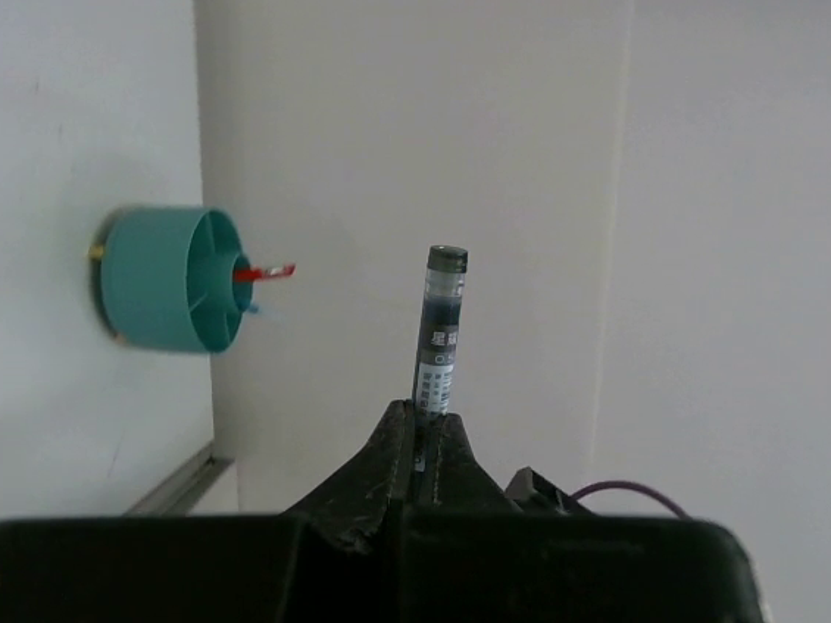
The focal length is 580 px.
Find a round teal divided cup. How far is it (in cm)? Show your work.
Position in the image: (171, 294)
Endpoints: (176, 207), (176, 350)
Size in pixels = 350 - 207 = 143 px
Physical size ≈ 13.4 cm
Depth = focal length * physical size / size in pixels = 580 * 13.4 / 143 = 54.3 cm
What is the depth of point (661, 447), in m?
0.845
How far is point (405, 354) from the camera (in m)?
0.837
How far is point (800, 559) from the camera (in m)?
0.869
